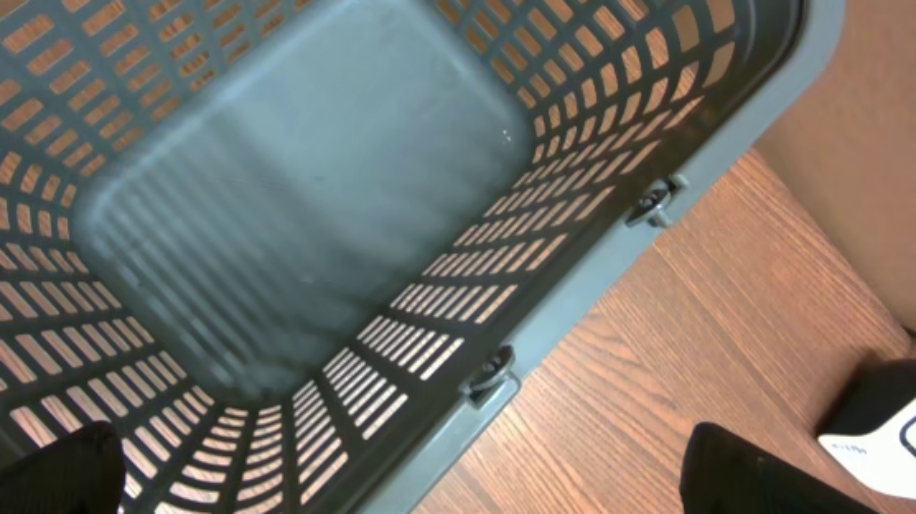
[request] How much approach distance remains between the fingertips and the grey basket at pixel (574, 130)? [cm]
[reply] 35.4
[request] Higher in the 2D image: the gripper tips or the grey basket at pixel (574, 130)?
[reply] the grey basket at pixel (574, 130)
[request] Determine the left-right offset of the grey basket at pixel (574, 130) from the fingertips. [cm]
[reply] 14.2 to the right
